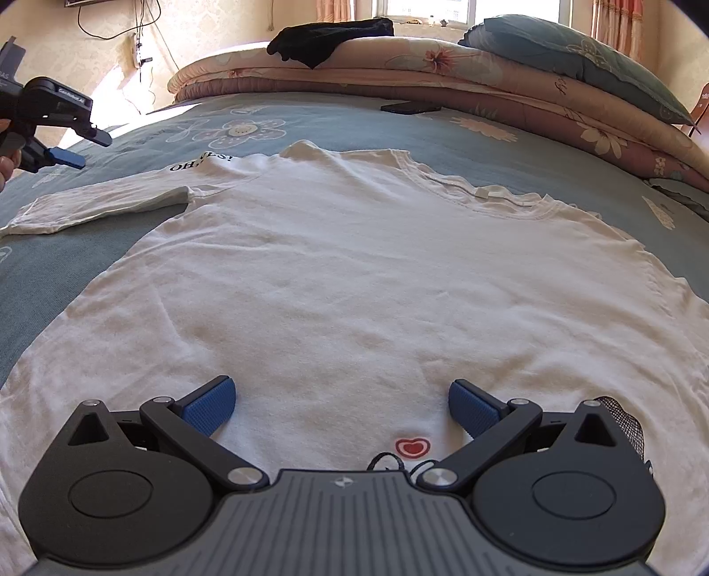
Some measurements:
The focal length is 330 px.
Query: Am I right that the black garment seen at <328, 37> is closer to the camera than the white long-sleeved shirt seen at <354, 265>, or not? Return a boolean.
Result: false
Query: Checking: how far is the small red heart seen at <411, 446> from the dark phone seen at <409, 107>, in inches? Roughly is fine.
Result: 30 inches
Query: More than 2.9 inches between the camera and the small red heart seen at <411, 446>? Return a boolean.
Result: true
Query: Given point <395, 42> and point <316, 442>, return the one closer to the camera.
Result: point <316, 442>
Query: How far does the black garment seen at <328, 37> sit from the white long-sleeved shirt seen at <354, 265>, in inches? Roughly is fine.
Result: 34 inches
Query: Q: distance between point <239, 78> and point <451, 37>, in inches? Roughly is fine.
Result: 68 inches
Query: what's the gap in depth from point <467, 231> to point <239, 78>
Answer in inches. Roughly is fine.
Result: 25 inches
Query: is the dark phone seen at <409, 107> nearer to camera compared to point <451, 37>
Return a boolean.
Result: true
